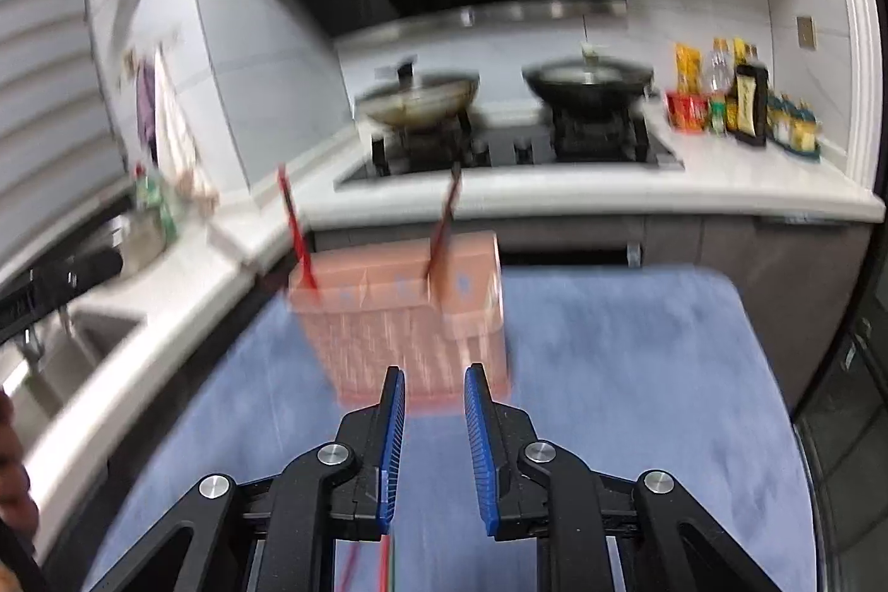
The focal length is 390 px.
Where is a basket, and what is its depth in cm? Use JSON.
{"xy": [375, 312], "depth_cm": 31.3}
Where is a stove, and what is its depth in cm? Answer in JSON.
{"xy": [621, 142], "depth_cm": 77.5}
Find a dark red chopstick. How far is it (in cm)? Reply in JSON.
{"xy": [305, 267], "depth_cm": 36.5}
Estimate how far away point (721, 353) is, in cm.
34.2
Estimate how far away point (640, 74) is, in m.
0.681
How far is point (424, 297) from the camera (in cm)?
29.9
